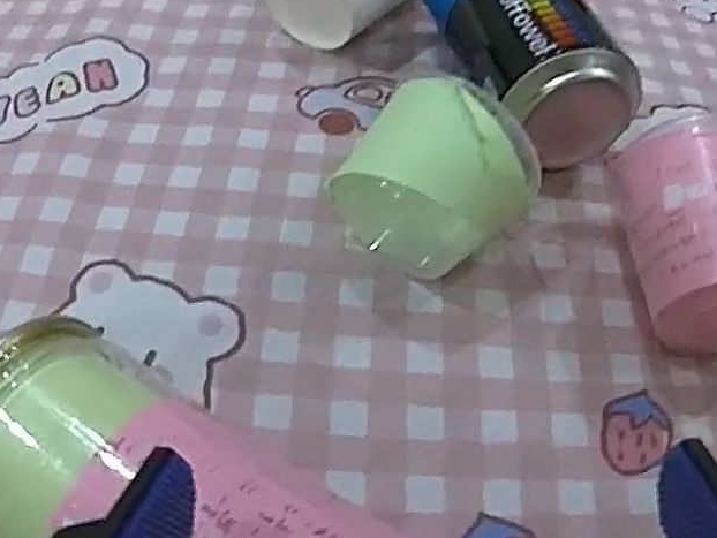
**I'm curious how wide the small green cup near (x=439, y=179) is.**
Roughly 6 centimetres.

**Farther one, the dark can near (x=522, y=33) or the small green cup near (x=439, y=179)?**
The dark can.

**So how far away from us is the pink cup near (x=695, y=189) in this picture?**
Roughly 23 centimetres.

